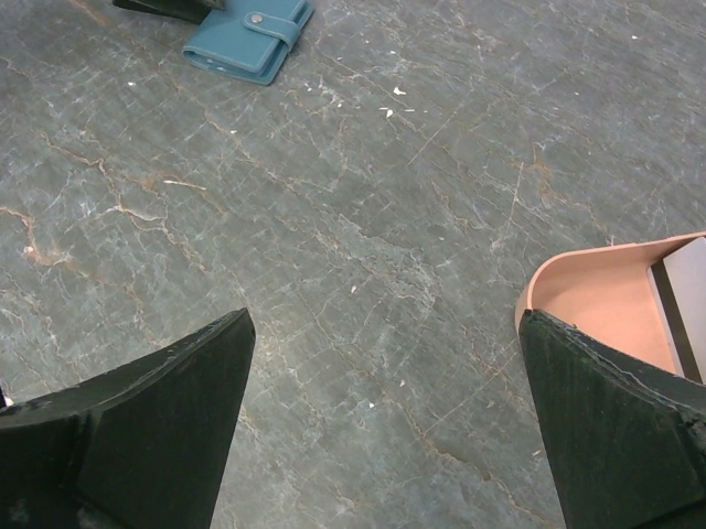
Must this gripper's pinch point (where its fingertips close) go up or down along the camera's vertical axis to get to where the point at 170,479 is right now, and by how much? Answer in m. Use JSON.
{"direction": "down", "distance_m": 0.026}

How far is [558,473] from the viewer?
114 mm

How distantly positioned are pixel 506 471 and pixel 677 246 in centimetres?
18.5

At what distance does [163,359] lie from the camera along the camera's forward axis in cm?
10.4

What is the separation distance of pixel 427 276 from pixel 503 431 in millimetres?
114

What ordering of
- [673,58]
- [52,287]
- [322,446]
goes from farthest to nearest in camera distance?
1. [673,58]
2. [52,287]
3. [322,446]

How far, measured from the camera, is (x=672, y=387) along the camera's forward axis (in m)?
0.080

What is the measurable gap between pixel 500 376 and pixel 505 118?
0.706 feet

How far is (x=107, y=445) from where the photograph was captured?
0.252 ft

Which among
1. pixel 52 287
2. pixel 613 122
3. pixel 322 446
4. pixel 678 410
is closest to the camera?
pixel 678 410

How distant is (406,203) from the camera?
1.183 feet

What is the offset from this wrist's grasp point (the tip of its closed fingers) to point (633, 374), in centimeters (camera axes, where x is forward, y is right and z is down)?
(-6.2, 4.4, 0.4)

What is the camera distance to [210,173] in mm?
379

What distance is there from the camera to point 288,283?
1.109 ft

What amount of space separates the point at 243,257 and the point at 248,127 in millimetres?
117

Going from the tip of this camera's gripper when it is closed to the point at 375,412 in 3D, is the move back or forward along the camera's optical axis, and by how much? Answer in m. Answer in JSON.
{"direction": "forward", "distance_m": 0.151}

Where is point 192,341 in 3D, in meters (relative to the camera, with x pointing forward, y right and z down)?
(0.117, -0.038, 0.018)

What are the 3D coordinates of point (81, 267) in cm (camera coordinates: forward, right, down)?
(35.1, -19.1, 0.2)

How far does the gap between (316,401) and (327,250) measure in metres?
0.106

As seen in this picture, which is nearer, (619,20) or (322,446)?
(322,446)

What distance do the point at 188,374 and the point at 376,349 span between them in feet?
0.722

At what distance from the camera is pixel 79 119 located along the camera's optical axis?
0.405m

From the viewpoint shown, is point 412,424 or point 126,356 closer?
point 412,424

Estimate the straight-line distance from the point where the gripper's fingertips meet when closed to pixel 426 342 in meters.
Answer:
0.175

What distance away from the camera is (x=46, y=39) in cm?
44.4

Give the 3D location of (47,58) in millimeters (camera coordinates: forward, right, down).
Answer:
(434, -264, -179)

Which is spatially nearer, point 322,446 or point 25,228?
point 322,446
